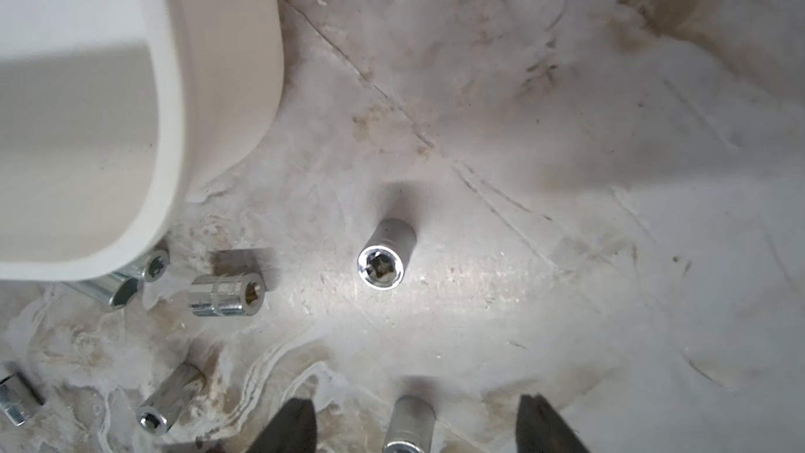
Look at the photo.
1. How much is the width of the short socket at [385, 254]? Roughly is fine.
15 mm
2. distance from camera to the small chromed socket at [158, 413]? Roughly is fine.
177 mm
